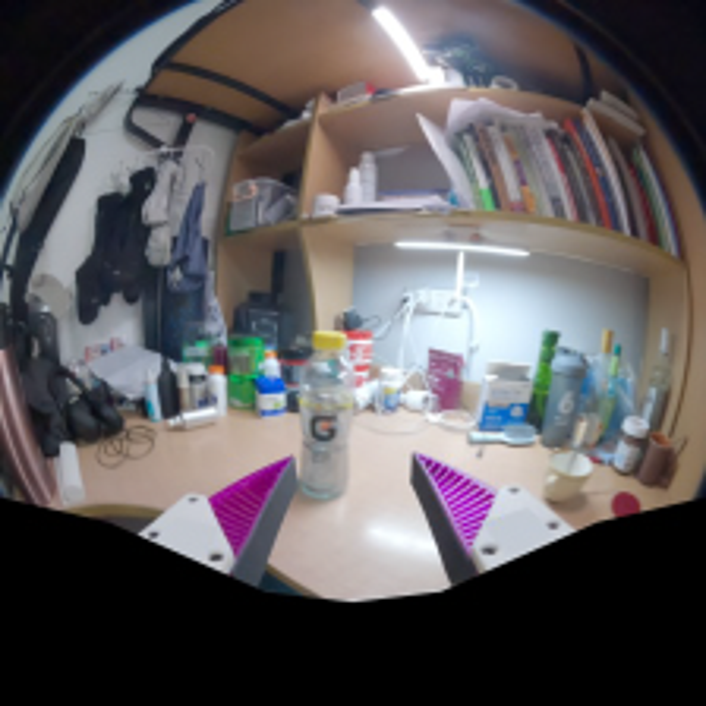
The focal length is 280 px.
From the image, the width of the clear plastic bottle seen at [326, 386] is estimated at 6.4 centimetres.
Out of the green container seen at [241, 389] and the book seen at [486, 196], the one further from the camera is the green container.
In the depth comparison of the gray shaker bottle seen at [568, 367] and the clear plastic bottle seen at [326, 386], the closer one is the clear plastic bottle.
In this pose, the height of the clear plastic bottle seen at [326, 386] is 22.7 centimetres.
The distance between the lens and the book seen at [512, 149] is 38.4 centimetres.
